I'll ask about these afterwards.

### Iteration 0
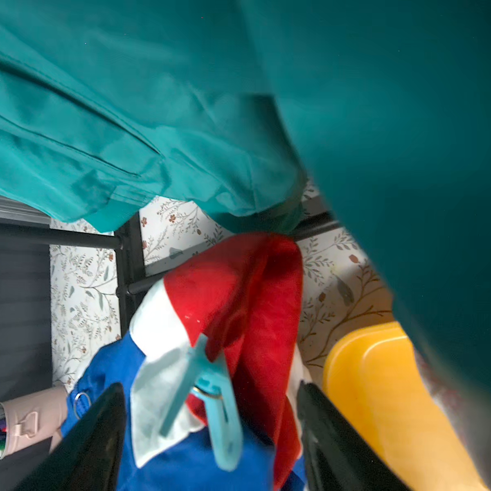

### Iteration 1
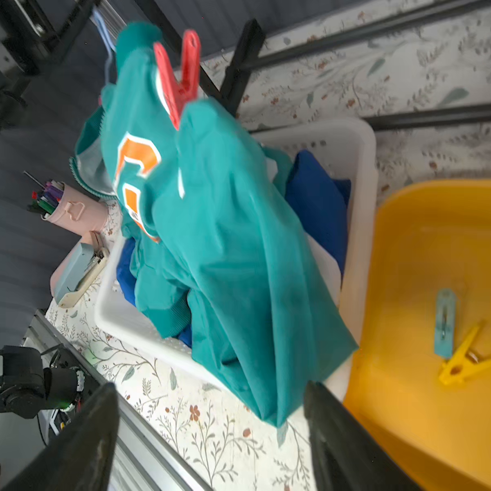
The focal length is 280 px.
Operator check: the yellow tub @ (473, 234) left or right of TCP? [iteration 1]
Right.

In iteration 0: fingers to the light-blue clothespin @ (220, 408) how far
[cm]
3 centimeters.

